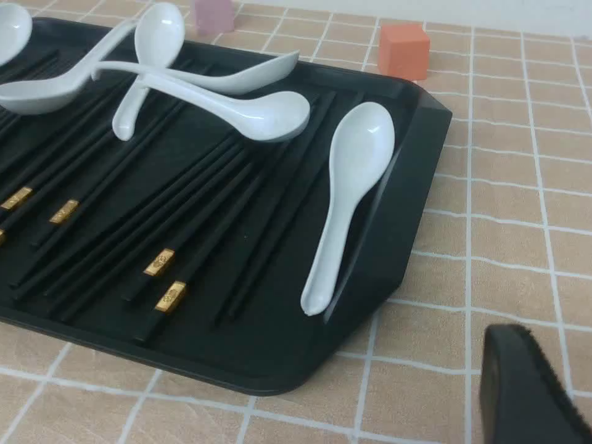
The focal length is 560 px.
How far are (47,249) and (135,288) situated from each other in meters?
0.063

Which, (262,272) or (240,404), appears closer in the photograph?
(240,404)

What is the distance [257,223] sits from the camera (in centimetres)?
33.6

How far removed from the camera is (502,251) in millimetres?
318

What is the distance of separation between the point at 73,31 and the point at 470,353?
1.498ft

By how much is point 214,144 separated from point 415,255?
0.166 meters

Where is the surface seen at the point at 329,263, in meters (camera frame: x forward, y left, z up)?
(0.297, -0.018, -0.022)

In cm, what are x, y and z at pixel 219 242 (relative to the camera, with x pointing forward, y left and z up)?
(32.3, 4.3, -1.2)

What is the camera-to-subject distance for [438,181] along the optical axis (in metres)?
0.370

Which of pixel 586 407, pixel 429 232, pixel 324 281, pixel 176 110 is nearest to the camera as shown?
pixel 586 407

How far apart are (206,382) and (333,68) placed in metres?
0.302

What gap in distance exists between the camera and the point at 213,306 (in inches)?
11.41

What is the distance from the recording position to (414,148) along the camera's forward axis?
355mm

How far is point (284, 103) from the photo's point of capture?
1.243 ft

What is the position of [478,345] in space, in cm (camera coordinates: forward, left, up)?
(26.9, -9.0, -6.1)

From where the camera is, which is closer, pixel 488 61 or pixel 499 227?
pixel 499 227

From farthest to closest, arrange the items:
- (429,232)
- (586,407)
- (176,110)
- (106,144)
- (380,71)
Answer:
(380,71)
(176,110)
(106,144)
(429,232)
(586,407)

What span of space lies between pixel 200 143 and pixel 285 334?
0.178m

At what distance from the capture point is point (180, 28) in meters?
0.490

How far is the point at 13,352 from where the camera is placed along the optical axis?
0.902 ft

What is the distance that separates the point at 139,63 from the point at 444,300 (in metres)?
0.326

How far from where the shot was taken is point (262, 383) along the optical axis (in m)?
0.247
